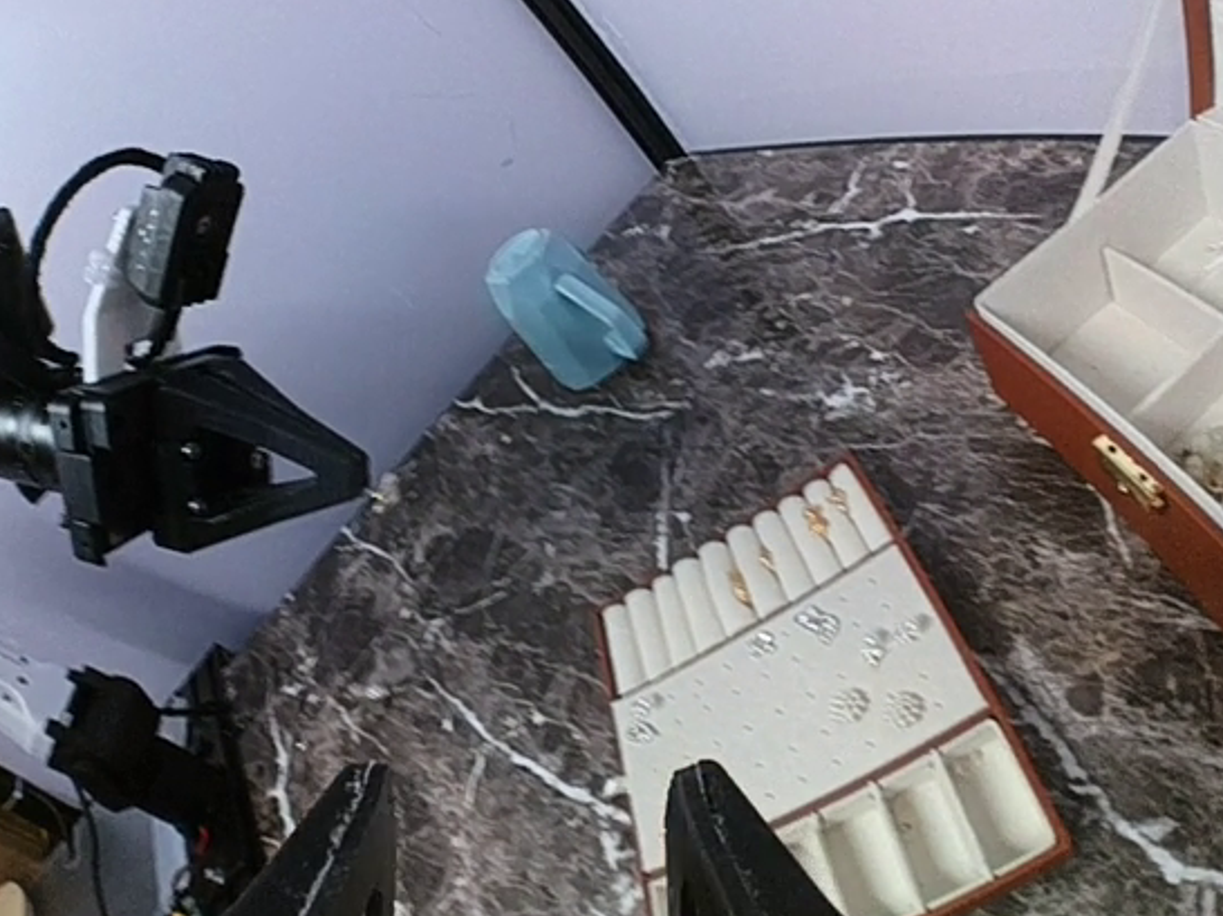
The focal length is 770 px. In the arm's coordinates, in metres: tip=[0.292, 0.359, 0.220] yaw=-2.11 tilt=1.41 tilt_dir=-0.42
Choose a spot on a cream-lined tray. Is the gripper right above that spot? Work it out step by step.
Cream-lined tray: at (796, 655)
Going straight down, the gripper lands: below the picture
Error right in the picture: about -0.008 m
Error up in the picture: about 0.130 m
Picture right, in the arm's axes = (cos(yaw), sin(yaw)) = (cos(-2.11), sin(-2.11)) = (-0.513, -0.858)
Picture up, in the arm's axes = (-sin(yaw), cos(yaw)) = (0.858, -0.513)
Move = error right * picture right + error up * picture up = -0.008 * (-0.513, -0.858) + 0.130 * (0.858, -0.513) = (0.116, -0.060) m
Target = tip + move = (0.292, 0.359) + (0.116, -0.060) = (0.408, 0.299) m
Distance to move = sqrt(0.116^2 + (-0.060)^2) = 0.131 m
Lined up (within 0.02 m)? 0.131 >= 0.02, so no
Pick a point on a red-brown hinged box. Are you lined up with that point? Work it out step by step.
Red-brown hinged box: at (1118, 339)
Going straight down, the gripper lands: below the picture
Error right in the picture: about 0.195 m
Error up in the picture: about 0.210 m
Picture right, in the arm's axes = (cos(yaw), sin(yaw)) = (cos(-2.11), sin(-2.11)) = (-0.513, -0.858)
Picture up, in the arm's axes = (-sin(yaw), cos(yaw)) = (0.858, -0.513)
Move = error right * picture right + error up * picture up = 0.195 * (-0.513, -0.858) + 0.210 * (0.858, -0.513) = (0.080, -0.275) m
Target = tip + move = (0.292, 0.359) + (0.080, -0.275) = (0.372, 0.084) m
Distance to move = sqrt(0.080^2 + (-0.275)^2) = 0.286 m
Lined up (within 0.02 m)? 0.286 >= 0.02, so no
